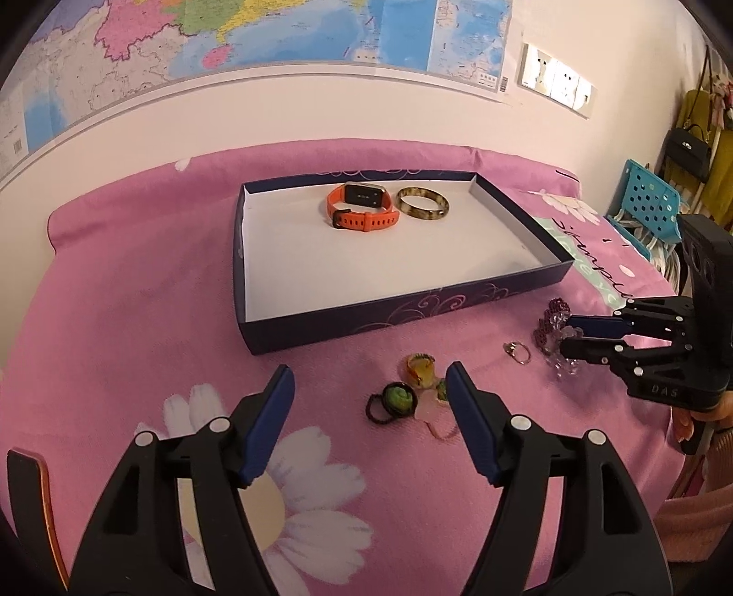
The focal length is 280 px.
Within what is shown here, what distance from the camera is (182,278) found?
204mm

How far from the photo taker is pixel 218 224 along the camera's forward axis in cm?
25.5

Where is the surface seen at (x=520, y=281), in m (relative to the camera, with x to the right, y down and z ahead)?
(0.126, -0.013, 0.210)

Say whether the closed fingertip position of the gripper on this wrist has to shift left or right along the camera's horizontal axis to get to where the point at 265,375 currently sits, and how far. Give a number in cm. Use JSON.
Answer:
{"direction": "left", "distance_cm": 6.1}

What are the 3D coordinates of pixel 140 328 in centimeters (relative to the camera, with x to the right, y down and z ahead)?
(-17.5, 2.4, 16.3)

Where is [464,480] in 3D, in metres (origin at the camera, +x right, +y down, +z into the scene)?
(0.052, 0.099, 0.122)

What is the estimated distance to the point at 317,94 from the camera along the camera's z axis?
291mm

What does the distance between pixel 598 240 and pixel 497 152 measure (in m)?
0.23

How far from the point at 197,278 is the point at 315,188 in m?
0.16

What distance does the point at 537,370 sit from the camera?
175 millimetres

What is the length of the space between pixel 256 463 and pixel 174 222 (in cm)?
30.3

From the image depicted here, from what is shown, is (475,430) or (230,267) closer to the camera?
(475,430)

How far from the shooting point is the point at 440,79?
0.31m

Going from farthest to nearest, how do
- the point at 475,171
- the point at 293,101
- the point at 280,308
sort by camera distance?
the point at 475,171
the point at 293,101
the point at 280,308

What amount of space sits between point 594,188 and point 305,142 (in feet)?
2.54

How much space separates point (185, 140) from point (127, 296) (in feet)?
0.73

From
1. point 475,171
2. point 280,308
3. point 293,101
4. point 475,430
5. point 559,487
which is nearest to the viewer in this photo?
point 475,430

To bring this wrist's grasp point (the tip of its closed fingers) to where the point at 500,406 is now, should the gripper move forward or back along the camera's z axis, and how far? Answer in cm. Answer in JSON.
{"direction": "back", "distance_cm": 4.9}

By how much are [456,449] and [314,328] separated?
10.9 cm

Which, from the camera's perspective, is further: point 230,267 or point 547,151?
point 547,151

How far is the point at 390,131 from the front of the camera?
1.172 ft

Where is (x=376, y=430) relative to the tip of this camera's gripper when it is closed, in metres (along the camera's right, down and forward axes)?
(0.005, 0.038, 0.011)

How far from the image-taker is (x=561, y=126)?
401 millimetres

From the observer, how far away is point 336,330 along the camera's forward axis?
172 millimetres

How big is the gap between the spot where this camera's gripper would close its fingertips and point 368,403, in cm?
3.2

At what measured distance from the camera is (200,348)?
0.532 ft

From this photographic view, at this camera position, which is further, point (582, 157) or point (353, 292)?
point (582, 157)
